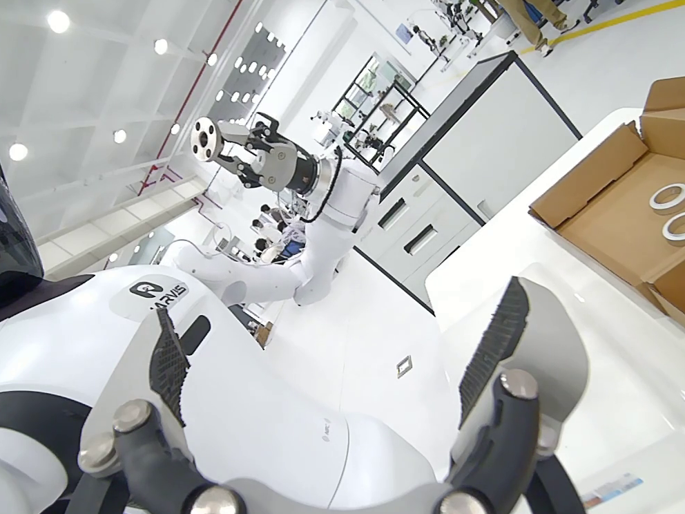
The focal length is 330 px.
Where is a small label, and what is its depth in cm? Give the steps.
Position in the image: (153, 293)
Edge pixels: (114, 312), (179, 281)
Apparent span = √((179 - 114)² + (312 - 281)²) = 72 px
True span ≈ 8.4 cm
Distance from the camera = focal length × true span / apparent span = 330 × 8.4 / 72 = 38.5 cm
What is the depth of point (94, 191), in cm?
506.4
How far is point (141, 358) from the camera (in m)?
0.10
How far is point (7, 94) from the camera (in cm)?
322.7
